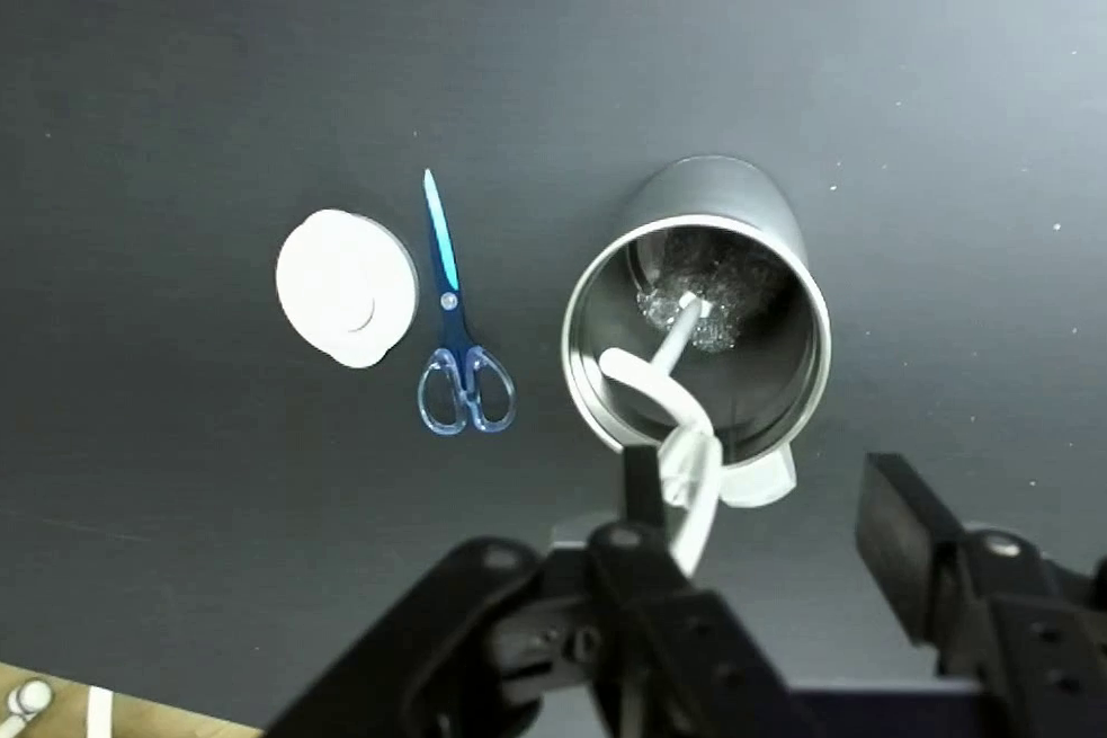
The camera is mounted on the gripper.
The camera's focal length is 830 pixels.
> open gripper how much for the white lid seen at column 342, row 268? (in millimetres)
Close to 88 millimeters.
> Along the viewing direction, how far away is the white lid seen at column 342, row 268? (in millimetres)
The camera is 492 millimeters from the white lid seen at column 342, row 268.
